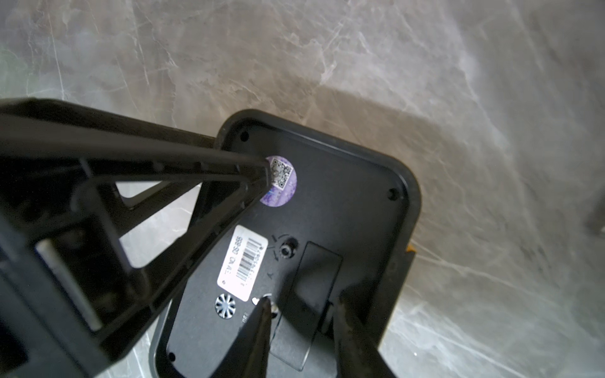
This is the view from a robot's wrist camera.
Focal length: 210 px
- Lateral offset, tool tip to the paper barcode label near column 249, row 244? Reply in plain English.
- In the left-right direction, the paper barcode label near column 249, row 244 is displaced from the claw by 1.1 inches to the left.
- Is the pointing axis of your fingers within 0.9 inches of the round purple sticker near column 282, row 189? Reply YES or NO.
- NO
- Along the approach direction, how far must the gripper still advance to reach the paper barcode label near column 249, row 244? Reply in plain English.
- Ignoring sideways offset, the paper barcode label near column 249, row 244 is ahead of the fingertips along the gripper's axis by 0.8 inches.
- how far in front of the tool tip is the round purple sticker near column 282, row 189, along the approach
Reply in plain English.
- For the fingertips to be even with the round purple sticker near column 282, row 189, the arm must advance 1.1 inches.
